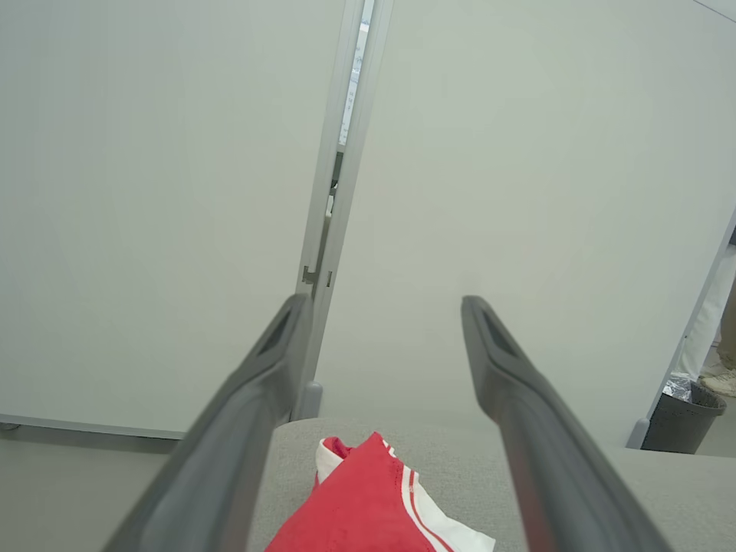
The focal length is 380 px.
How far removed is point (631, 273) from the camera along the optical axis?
0.883m

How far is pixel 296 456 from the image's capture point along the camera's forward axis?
471 millimetres

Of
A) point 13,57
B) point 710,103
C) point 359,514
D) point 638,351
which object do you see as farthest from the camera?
point 638,351

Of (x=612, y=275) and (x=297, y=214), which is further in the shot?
(x=612, y=275)

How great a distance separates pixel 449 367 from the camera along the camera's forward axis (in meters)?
0.887

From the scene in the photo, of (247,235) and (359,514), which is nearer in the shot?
(359,514)

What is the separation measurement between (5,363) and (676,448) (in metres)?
1.701

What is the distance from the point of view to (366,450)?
34.5 centimetres

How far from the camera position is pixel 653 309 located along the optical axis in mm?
919

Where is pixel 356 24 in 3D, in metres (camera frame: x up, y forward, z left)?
(0.463, 0.679, 0.021)

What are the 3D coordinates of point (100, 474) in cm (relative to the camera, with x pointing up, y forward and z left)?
(-41.3, 76.6, 55.8)

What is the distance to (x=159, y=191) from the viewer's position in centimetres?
70.8

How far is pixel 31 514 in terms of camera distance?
0.651 metres

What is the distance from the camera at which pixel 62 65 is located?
0.627 m

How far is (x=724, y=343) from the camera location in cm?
183.7

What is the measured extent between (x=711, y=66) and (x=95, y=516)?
156.1 centimetres

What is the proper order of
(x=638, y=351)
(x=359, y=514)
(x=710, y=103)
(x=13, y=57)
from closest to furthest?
(x=359, y=514) < (x=13, y=57) < (x=710, y=103) < (x=638, y=351)

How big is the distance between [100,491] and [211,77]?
2.702 ft

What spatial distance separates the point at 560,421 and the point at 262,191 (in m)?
0.735

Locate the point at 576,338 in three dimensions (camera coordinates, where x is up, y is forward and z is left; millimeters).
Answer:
(-155, 910, -513)

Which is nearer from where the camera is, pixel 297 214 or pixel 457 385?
pixel 297 214

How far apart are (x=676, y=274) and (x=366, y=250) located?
777mm

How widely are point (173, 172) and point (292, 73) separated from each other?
289 mm
